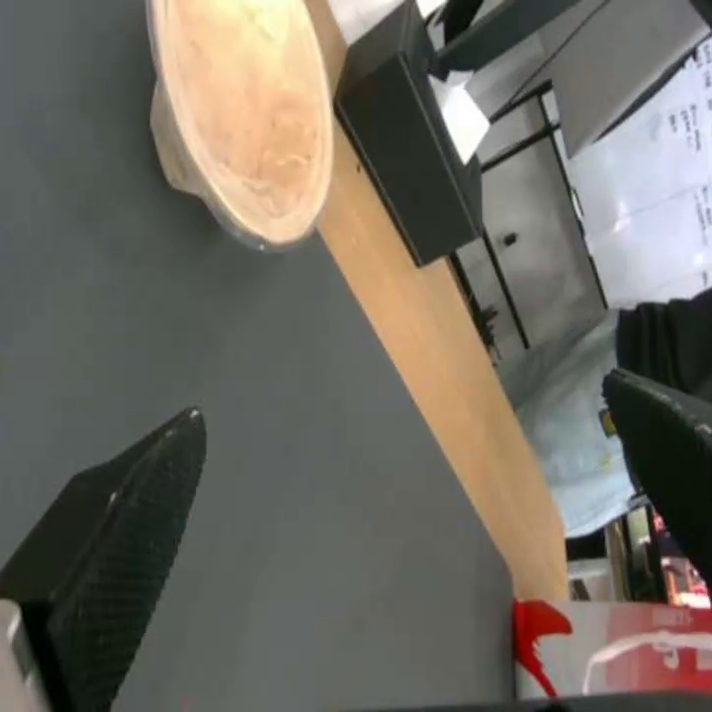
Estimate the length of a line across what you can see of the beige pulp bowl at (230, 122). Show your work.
Real size ≈ 13.7 cm
Edge pixels: (150, 126), (335, 119)
Size in the image = √((335 - 150)² + (126 - 119)²) = 185 px
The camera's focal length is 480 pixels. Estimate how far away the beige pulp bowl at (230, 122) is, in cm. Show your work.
Distance from the camera = focal length × real size / size in the image = 480 × 13.7 / 185 = 35.5 cm
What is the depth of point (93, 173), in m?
0.27
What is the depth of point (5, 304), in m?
0.22
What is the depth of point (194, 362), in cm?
30.4
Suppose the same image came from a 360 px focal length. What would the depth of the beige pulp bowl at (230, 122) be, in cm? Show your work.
Distance from the camera = focal length × real size / size in the image = 360 × 13.7 / 185 = 26.7 cm
